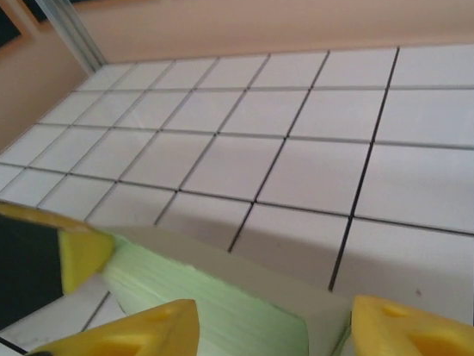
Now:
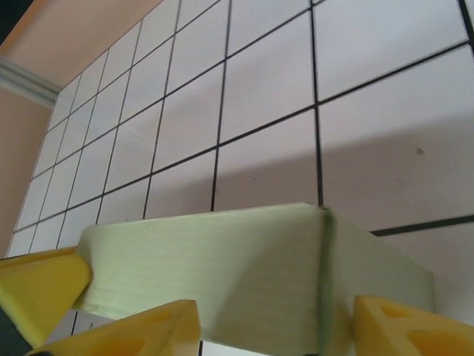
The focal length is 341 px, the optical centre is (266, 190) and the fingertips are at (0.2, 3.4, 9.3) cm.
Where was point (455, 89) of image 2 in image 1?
[457, 260]
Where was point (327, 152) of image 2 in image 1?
[348, 255]
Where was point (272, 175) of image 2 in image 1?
[294, 250]
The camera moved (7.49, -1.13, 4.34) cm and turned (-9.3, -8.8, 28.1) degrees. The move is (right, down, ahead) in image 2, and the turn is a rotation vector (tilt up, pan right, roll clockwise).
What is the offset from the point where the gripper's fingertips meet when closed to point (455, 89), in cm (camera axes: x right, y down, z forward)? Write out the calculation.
Match in image 1: (457, 260)
Lens distortion: small
With the camera's turn undone = (457, 260) rotated by (9.3, 8.8, -28.1) degrees = (530, 88)
Parallax in x = 530 - 455 = 75 px
Pixels from centre = 530 - 266 = 264 px
Depth = (focal length * move right - pixels from centre * move ahead) / parallax = (341 * 7.49 - 264 * 4.34) / 75 = (2554.09 - 1145.76) / 75 = 1408.33 / 75 = 18.8 cm
Right of the camera = (x - centre x) * depth / focal length = (455 - 266) * 18.8 / 341 = 10.4 cm
Down from the camera = (y - centre y) * depth / focal length = (89 - 190) * 18.8 / 341 = -5.6 cm
From the fingertips = (right, down, depth) - fingertips = (10.4, -5.6, 18.8) - (0.2, 3.4, 9.3) = (10.2, -9.0, 9.5) cm
Would closing now pinch that exact spot? no
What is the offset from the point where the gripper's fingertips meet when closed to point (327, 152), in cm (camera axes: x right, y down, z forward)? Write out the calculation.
Match in image 1: (348, 255)
Lens distortion: small
With the camera's turn undone = (348, 255) rotated by (9.3, 8.8, -28.1) degrees = (412, 142)
Parallax in x = 412 - 327 = 85 px
Pixels from centre = 412 - 266 = 146 px
Depth = (focal length * move right - pixels from centre * move ahead) / parallax = (341 * 7.49 - 146 * 4.34) / 85 = (2554.09 - 633.64) / 85 = 1920.45 / 85 = 22.6 cm
Right of the camera = (x - centre x) * depth / focal length = (327 - 266) * 22.6 / 341 = 4.0 cm
Down from the camera = (y - centre y) * depth / focal length = (152 - 190) * 22.6 / 341 = -2.5 cm
From the fingertips = (right, down, depth) - fingertips = (4.0, -2.5, 22.6) - (0.2, 3.4, 9.3) = (3.8, -5.9, 13.3) cm
Would closing now pinch that exact spot? no
